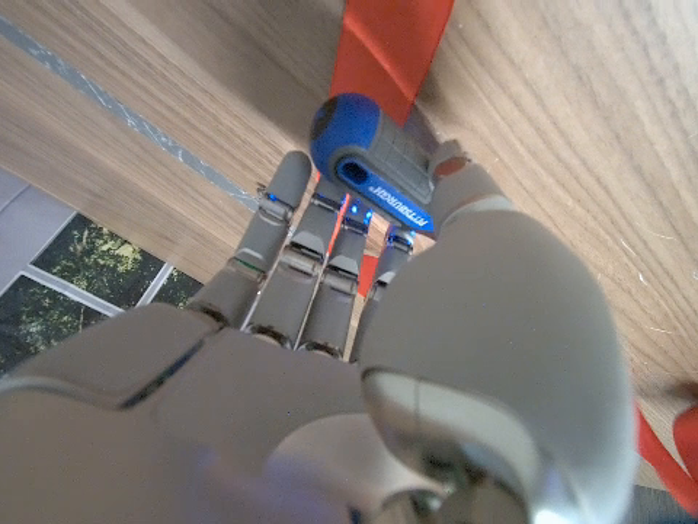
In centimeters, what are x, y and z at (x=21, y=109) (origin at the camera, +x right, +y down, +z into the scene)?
(-26.0, -11.1, 27.6)

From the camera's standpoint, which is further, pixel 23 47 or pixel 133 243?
pixel 133 243

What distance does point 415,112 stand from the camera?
0.509ft

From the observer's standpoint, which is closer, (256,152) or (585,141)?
(585,141)

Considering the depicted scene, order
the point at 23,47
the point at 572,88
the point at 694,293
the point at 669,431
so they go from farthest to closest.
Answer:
the point at 669,431
the point at 23,47
the point at 694,293
the point at 572,88

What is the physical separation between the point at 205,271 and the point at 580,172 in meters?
0.413

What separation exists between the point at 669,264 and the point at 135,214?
17.79 inches

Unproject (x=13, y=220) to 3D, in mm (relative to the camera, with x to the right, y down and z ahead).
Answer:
(-377, -42, 388)

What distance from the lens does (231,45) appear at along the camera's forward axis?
0.163 meters

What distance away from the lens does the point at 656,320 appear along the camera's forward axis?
20.9 centimetres

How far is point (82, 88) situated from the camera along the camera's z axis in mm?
227

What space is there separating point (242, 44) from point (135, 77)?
0.086 m

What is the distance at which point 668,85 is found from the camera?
0.364 feet

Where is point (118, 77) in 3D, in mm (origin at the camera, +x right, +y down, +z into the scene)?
(-139, -103, 207)

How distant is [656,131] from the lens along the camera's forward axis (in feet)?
0.404

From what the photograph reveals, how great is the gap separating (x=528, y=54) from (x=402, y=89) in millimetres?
51

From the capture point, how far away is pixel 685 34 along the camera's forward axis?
10.0 centimetres

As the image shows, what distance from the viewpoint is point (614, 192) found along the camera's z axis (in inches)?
5.88

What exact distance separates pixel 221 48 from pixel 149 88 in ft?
0.229

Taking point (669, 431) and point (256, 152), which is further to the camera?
point (669, 431)

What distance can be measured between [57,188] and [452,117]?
43.8 cm

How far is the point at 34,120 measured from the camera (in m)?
0.282

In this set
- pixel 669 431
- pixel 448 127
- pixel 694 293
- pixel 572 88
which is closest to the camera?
pixel 572 88
